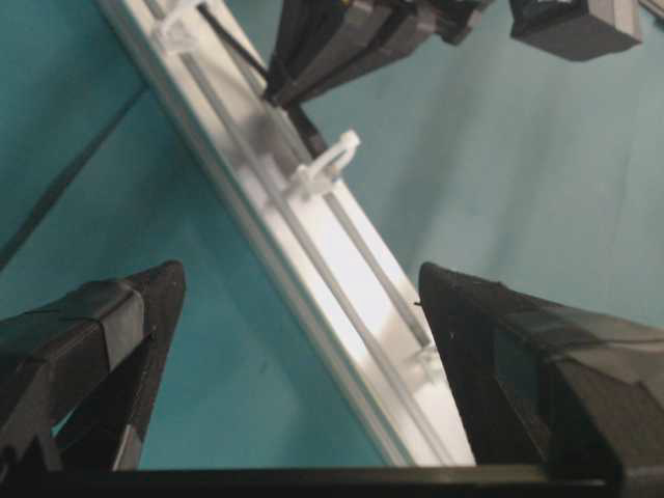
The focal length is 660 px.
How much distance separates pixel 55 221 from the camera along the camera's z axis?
0.337 metres

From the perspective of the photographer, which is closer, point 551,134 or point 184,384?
point 184,384

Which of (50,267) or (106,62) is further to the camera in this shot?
(106,62)

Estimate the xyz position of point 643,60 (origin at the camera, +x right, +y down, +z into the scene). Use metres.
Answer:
(0.300, -0.169, 0.608)

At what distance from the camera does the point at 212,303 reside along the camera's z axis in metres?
0.353

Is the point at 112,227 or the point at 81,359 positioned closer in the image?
the point at 81,359

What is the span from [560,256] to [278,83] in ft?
0.827

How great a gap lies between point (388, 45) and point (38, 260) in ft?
0.647

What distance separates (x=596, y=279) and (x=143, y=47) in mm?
340

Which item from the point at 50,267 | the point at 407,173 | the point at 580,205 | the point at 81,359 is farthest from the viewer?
the point at 580,205

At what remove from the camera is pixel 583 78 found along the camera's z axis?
0.561 m

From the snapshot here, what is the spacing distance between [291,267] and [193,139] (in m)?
0.095

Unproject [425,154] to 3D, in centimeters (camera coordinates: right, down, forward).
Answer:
(7.3, -6.2, 45.5)

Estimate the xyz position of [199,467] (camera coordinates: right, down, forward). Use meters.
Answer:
(-0.057, 0.107, 0.317)

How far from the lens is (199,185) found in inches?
14.90

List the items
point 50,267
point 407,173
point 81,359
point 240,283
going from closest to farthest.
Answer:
1. point 81,359
2. point 50,267
3. point 240,283
4. point 407,173

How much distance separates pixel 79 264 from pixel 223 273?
75 millimetres

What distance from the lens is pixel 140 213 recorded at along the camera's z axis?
358mm

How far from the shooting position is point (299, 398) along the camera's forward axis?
0.349 m

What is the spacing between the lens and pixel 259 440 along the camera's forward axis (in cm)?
33.2

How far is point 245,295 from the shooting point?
36.2 cm

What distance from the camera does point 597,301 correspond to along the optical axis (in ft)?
1.509

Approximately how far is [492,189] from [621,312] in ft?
0.414
